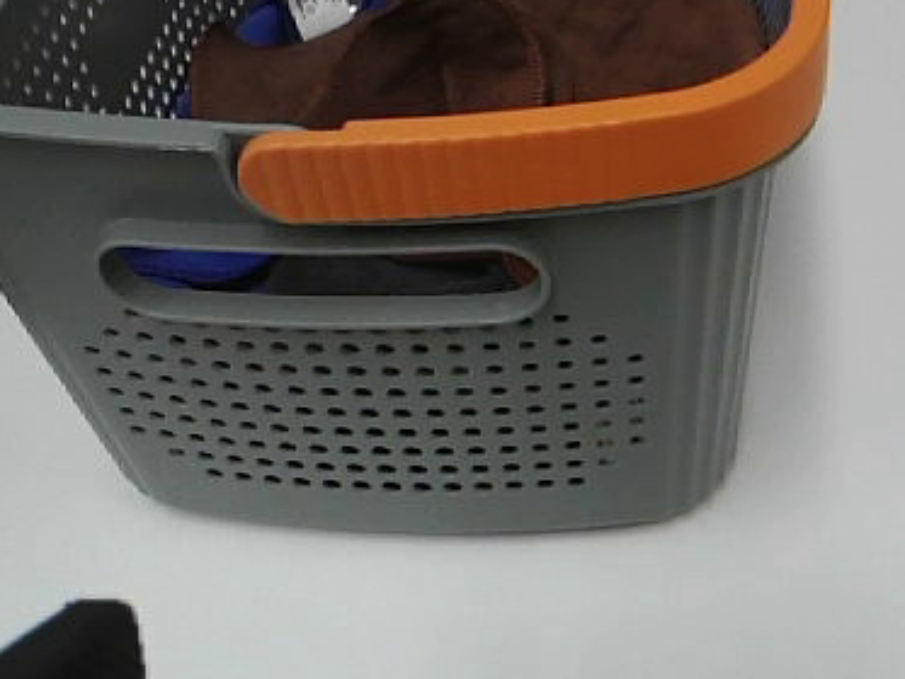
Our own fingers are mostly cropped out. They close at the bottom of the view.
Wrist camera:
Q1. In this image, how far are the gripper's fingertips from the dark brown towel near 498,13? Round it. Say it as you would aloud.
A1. thirty-seven centimetres

